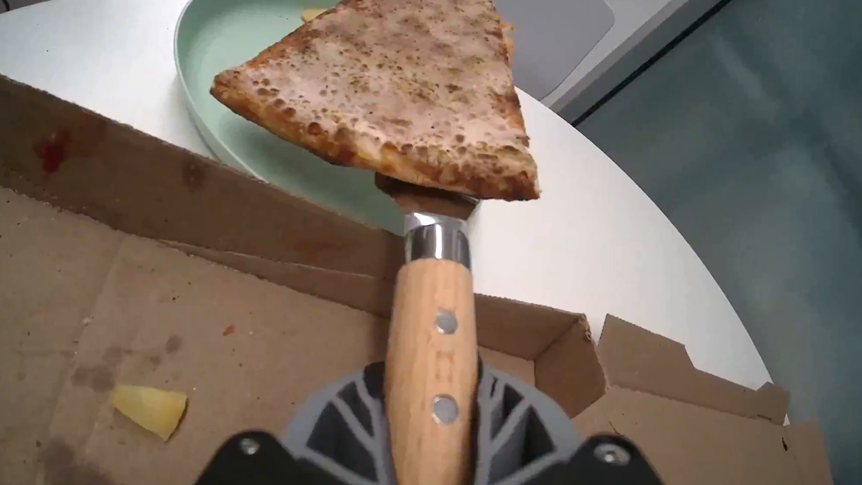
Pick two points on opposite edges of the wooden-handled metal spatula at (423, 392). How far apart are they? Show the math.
Real size ≈ 2.0 cm
Edges: (384, 391), (475, 394)
Size in the image = √((475 − 384)² + (394 − 391)²) = 91 px
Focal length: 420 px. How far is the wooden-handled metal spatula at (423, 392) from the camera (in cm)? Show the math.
Distance = focal length × real size / size in the image = 420 × 2.0 / 91 = 9.2 cm
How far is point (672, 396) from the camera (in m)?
0.304
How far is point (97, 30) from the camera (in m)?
0.168
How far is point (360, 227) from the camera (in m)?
0.157
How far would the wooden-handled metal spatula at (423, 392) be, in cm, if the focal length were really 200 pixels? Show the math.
Distance = focal length × real size / size in the image = 200 × 2.0 / 91 = 4.4 cm
